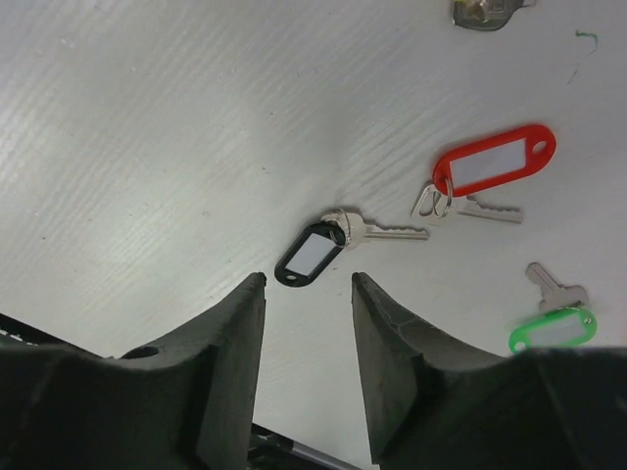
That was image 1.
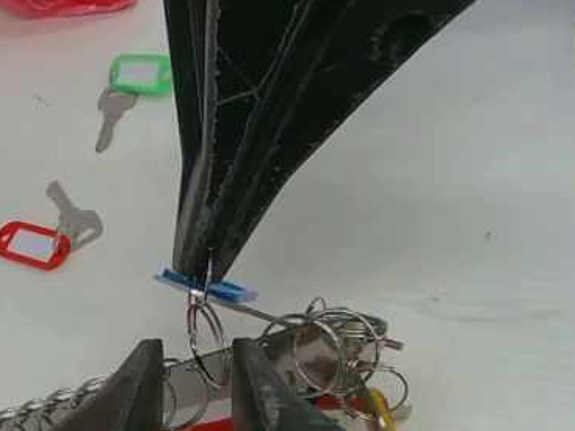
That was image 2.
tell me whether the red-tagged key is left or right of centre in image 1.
right
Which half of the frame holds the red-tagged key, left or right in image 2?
left
